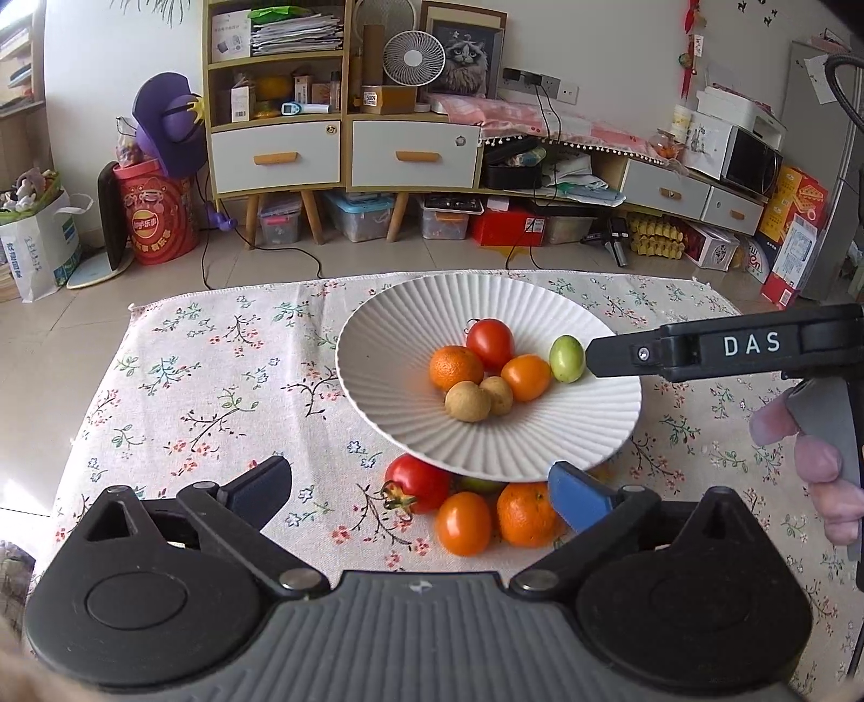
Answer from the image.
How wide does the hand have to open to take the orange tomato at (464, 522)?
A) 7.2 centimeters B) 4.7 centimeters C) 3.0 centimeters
C)
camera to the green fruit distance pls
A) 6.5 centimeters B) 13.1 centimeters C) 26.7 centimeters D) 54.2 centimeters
C)
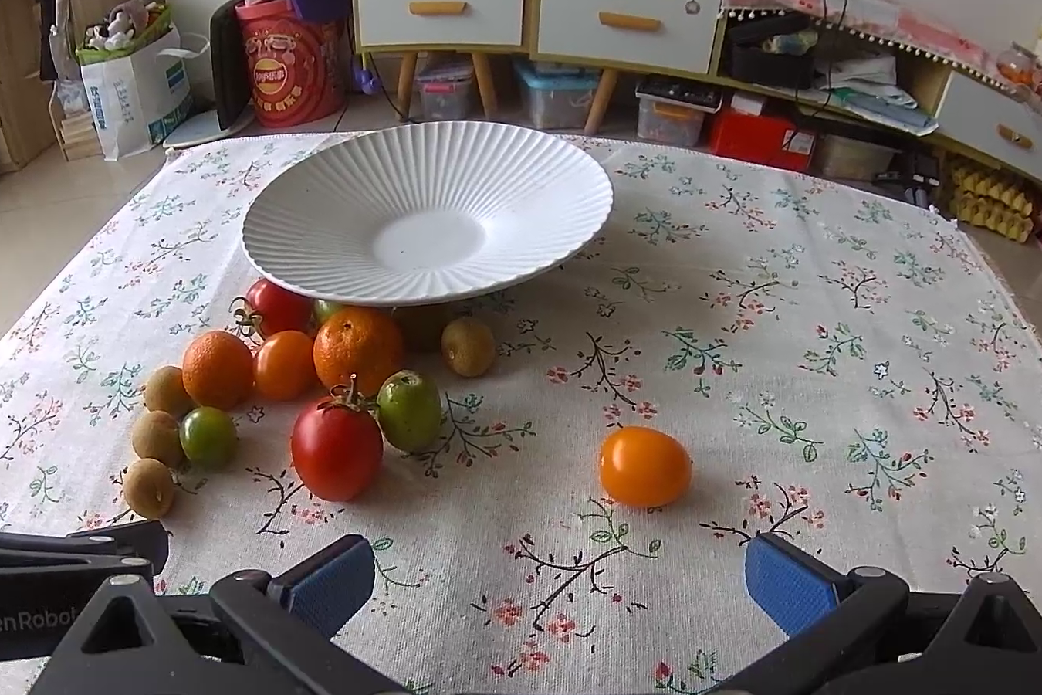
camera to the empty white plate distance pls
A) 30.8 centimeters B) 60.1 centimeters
A)
